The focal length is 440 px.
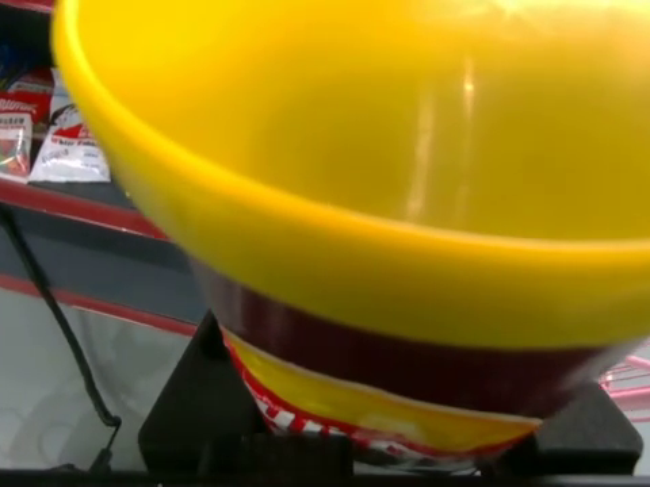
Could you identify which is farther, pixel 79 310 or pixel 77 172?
pixel 79 310

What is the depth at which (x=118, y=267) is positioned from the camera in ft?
3.711

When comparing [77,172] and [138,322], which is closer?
[77,172]

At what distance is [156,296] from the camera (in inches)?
43.35

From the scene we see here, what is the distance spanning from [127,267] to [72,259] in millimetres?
144

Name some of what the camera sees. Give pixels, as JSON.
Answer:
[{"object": "yellow lid", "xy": [436, 149]}]

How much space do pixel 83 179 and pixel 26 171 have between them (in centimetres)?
10.2

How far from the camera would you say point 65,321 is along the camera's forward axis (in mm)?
1111

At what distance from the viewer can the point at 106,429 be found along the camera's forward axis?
1.036 metres

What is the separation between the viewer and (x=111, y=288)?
1104 millimetres

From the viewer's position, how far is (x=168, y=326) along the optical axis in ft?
3.597

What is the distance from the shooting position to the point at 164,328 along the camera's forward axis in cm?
110.5

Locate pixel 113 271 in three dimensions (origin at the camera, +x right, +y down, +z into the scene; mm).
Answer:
(-532, 71, 1127)

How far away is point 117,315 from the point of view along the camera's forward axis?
1114mm

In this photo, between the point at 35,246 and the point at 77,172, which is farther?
the point at 35,246

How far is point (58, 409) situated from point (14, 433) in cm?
9.9

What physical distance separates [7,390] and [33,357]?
0.085m

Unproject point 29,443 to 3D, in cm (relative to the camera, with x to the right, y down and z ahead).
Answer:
(-67.0, 45.3, 101.3)
